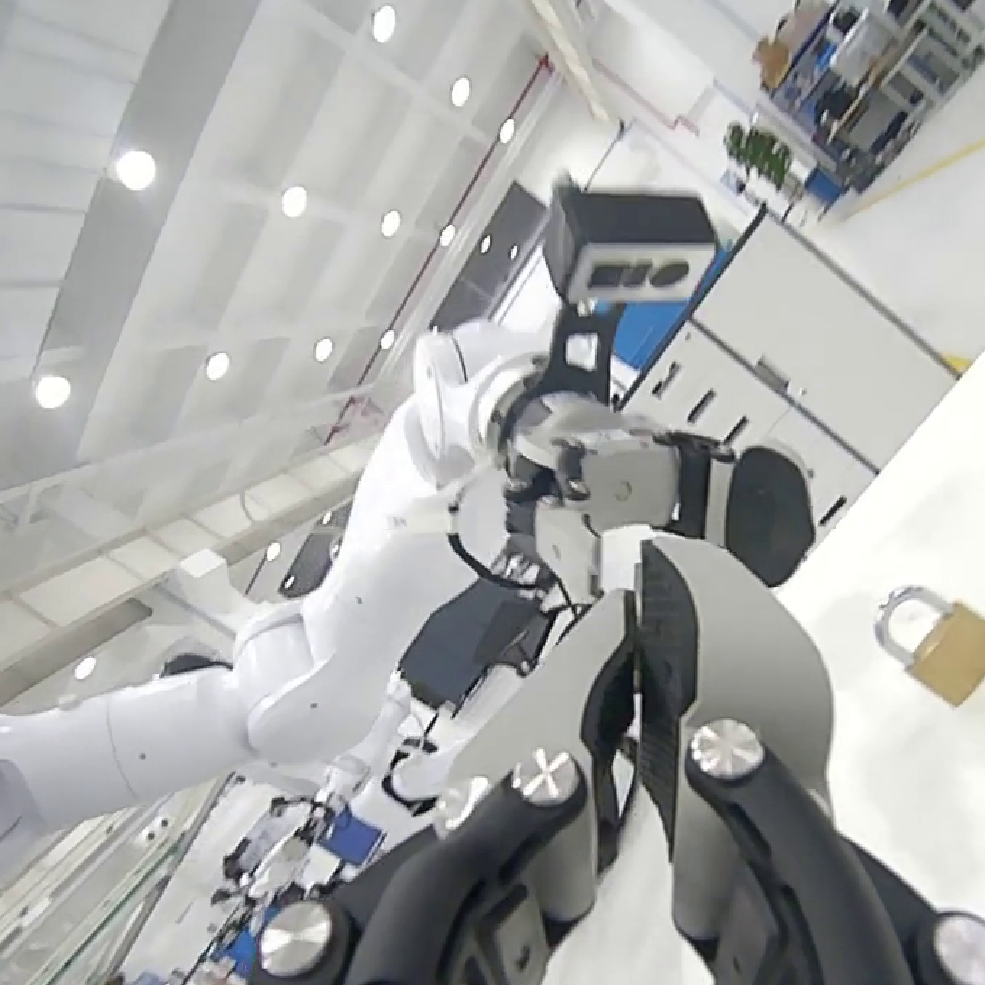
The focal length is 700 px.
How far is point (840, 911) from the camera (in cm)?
6.8
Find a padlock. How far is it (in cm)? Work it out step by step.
Position in the image: (962, 645)
Edges: (910, 672), (959, 604)
Size in pixels = √((959 - 910)² + (672 - 604)²) = 84 px
True size ≈ 4.0 cm
Distance = focal length · true size / size in pixels = 700 · 4.0 / 84 = 33.3 cm
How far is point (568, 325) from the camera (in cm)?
33.7
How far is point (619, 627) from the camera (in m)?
0.117
